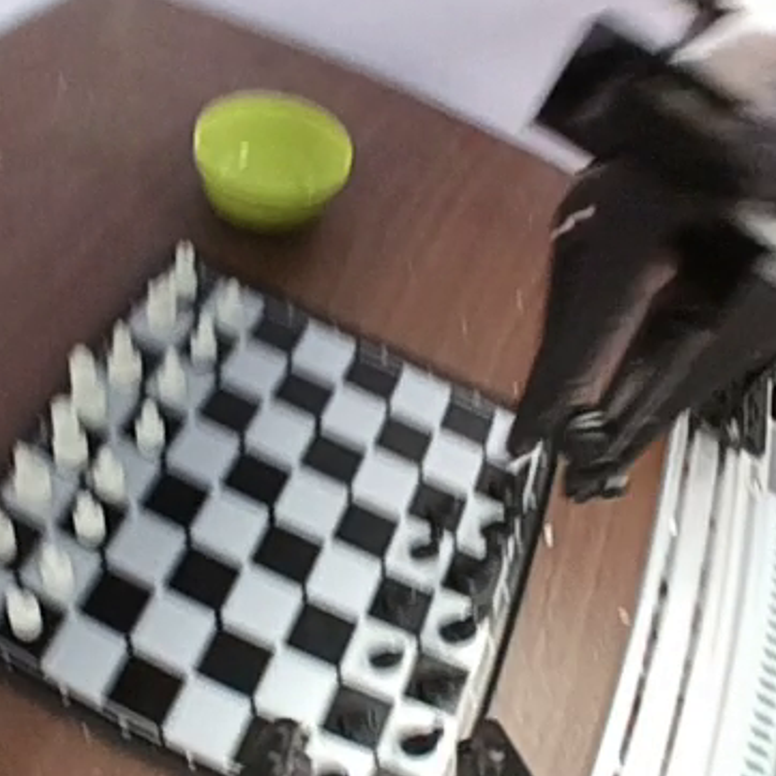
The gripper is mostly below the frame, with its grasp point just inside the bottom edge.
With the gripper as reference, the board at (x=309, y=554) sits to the left.
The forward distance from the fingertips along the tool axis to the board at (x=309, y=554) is 0.228 meters.
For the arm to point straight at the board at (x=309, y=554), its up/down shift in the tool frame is 0.145 meters down.
